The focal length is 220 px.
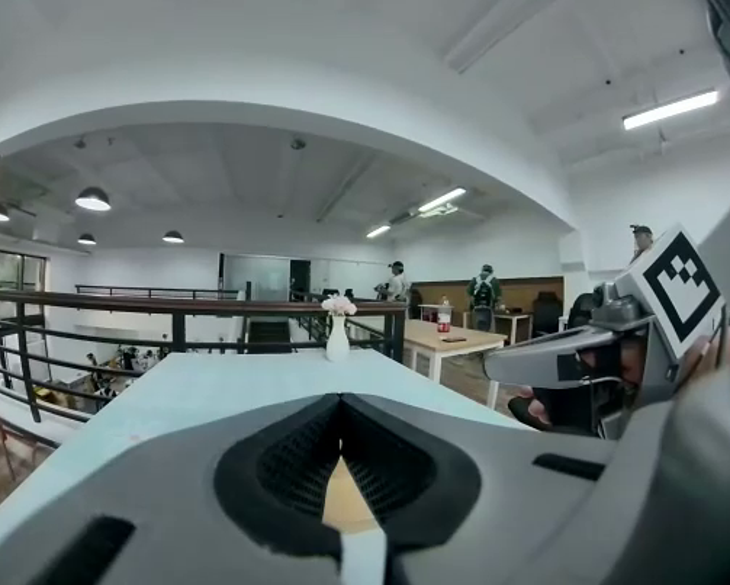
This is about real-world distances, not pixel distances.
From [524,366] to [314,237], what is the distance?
19.595ft

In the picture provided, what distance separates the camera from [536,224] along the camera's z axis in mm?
3751

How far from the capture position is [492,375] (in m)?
0.160

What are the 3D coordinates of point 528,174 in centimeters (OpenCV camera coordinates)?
(193.8, -133.5, 209.0)

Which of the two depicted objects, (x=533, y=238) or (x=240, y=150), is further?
(x=533, y=238)

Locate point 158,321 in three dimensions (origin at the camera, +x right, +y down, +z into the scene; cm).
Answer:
(-530.5, 79.8, 422.2)

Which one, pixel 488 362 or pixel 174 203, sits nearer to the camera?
pixel 488 362

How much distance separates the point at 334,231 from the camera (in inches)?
231.15

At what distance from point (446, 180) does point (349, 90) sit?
3.530 m

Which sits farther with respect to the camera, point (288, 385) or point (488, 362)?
point (288, 385)

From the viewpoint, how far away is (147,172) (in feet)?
9.330

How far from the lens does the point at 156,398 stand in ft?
1.315

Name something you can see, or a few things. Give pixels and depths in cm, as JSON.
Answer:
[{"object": "white vase", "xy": [337, 337], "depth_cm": 93.0}]

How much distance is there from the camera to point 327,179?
4259 mm

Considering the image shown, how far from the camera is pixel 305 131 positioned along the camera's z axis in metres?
1.226

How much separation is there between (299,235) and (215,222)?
2.271m

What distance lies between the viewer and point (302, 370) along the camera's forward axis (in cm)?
79.4

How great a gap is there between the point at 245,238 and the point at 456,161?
16.903ft
